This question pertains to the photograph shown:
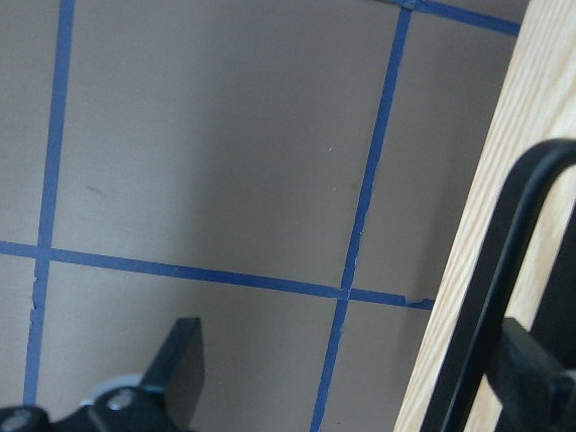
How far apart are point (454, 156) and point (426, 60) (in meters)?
0.081

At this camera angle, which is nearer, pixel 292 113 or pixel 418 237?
pixel 292 113

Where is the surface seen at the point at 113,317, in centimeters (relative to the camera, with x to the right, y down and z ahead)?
(-14.0, 8.1, 38.4)

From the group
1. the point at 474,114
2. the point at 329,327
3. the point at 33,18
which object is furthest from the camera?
the point at 329,327

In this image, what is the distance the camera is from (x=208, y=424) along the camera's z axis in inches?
16.19

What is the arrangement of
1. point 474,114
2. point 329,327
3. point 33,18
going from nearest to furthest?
point 33,18 < point 474,114 < point 329,327

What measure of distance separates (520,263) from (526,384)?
0.101ft

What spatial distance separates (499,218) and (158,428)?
10.1cm

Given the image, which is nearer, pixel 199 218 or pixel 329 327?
pixel 199 218

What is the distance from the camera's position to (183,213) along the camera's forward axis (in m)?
0.373

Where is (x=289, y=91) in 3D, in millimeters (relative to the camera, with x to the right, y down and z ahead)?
(1, -95, 361)

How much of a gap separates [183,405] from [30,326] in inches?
12.42

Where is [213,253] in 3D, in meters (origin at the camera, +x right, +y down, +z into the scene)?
(-0.060, 0.030, 0.381)

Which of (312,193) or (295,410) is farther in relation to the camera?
(295,410)

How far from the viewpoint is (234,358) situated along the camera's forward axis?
401 mm

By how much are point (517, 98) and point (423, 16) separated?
0.421 ft

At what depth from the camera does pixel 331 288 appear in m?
0.395

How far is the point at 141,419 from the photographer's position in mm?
94

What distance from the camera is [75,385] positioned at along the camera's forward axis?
15.49 inches

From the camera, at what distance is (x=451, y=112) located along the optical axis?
375 mm

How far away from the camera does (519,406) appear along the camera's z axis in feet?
0.389

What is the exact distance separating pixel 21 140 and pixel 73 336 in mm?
156

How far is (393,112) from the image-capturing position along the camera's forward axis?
371 millimetres
